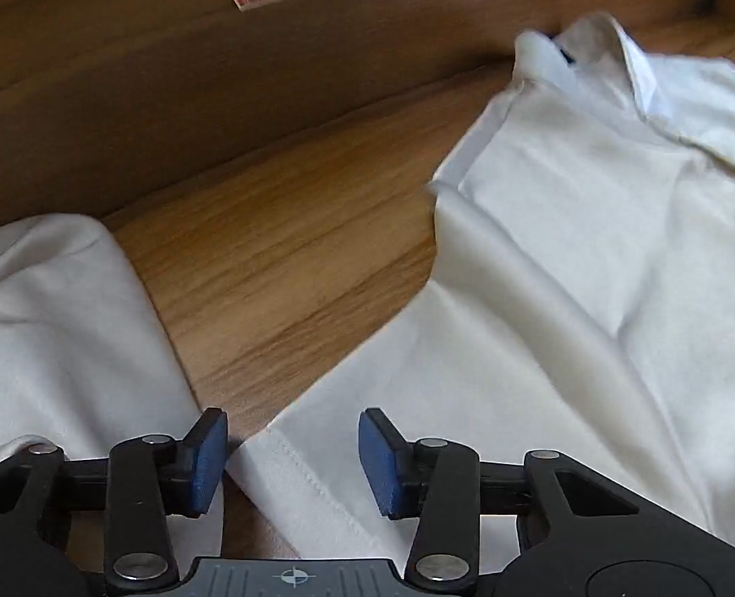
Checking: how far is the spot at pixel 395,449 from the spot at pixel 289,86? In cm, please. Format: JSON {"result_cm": 22}
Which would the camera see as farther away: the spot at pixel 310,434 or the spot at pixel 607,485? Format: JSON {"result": "spot at pixel 310,434"}
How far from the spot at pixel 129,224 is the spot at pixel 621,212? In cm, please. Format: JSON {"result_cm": 26}
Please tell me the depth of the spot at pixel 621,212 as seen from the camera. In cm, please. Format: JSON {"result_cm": 24}
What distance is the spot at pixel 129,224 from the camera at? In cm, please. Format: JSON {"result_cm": 24}
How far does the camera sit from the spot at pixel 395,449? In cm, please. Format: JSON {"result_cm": 10}
